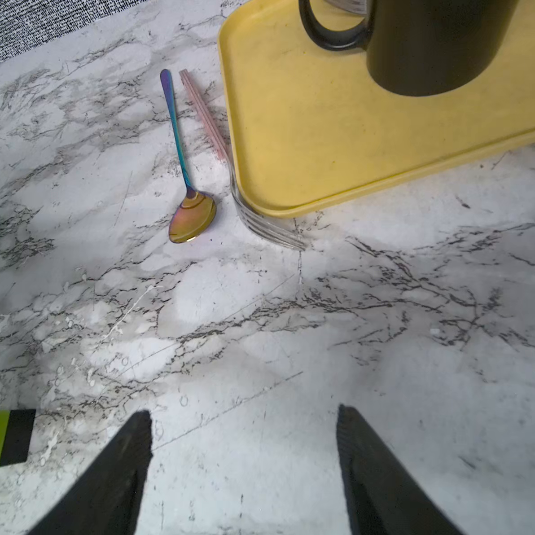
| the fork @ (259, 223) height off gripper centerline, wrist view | 1.6 centimetres up |
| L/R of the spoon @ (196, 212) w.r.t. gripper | left |
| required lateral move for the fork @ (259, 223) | right |
